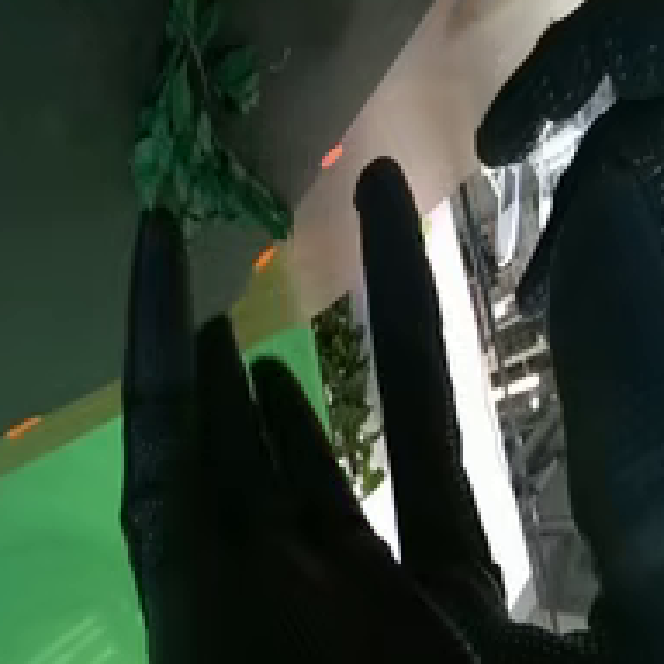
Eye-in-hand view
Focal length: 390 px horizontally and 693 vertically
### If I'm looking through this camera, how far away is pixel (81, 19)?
94 mm.

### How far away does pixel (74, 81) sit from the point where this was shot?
105 mm.

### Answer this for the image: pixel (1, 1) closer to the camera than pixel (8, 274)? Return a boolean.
True

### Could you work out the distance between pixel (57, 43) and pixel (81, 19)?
8 mm.

